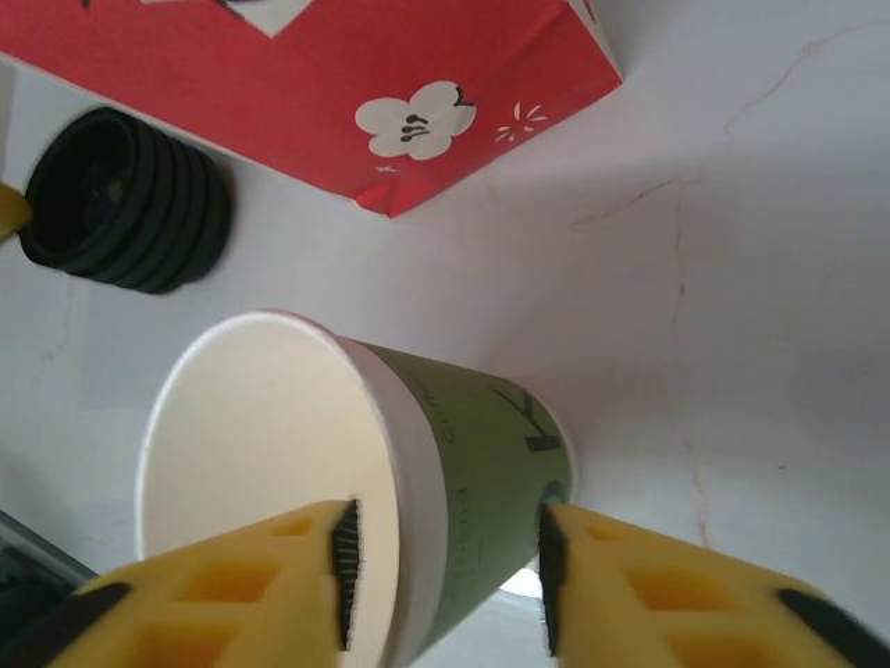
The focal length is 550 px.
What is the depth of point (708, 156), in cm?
16.8
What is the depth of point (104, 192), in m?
0.306
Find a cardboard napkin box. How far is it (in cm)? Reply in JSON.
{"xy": [376, 100], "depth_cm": 15.3}
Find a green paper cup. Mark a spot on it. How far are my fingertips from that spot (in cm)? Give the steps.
Where the fingertips would meet: at (450, 529), depth ≈ 9.4 cm
Green paper cup: at (280, 416), depth ≈ 15.0 cm
Ahead = object depth - fingertip depth = 15.0 - 9.4 = 5.6 cm
Right of the fingertips ≈ -4.6 cm
Down from the fingertips ≈ -1.1 cm
Straight-line distance = √(ahead² + right² + down²) = √(5.6² + (-4.6)² + (-1.1)²) = 7.3 cm
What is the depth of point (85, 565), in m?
0.382
